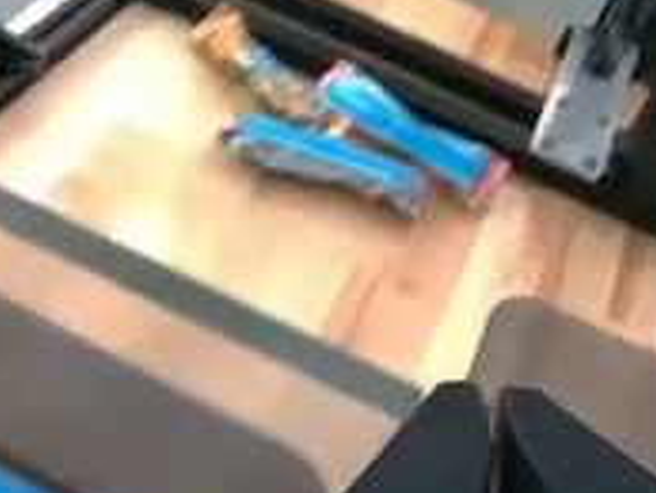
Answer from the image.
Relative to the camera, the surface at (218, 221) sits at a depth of 596 mm.
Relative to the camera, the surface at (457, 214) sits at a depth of 653 mm.
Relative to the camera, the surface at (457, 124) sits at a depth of 696 mm.
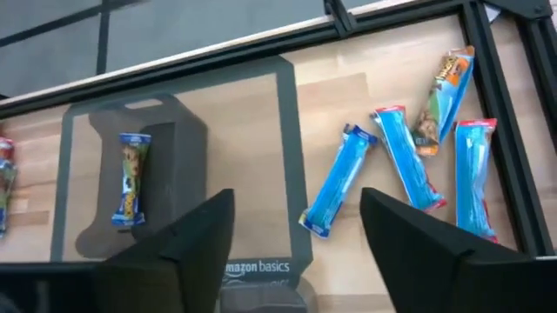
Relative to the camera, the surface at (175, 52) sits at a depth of 1530 mm.
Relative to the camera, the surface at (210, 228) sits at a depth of 75 mm.
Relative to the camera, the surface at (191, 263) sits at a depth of 64 mm.
